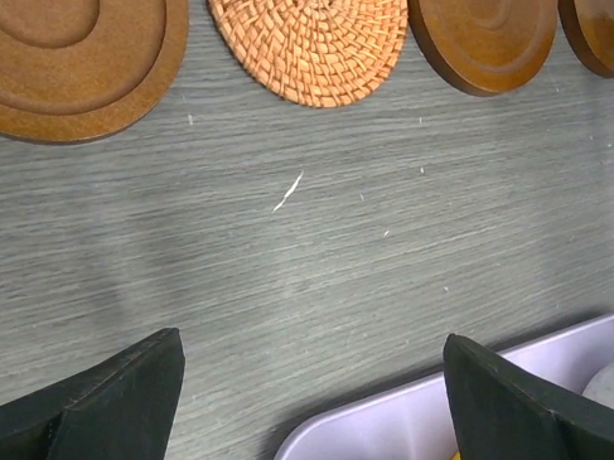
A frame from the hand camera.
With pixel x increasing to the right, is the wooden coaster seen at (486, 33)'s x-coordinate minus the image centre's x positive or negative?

positive

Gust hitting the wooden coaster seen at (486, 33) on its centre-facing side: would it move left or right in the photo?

right

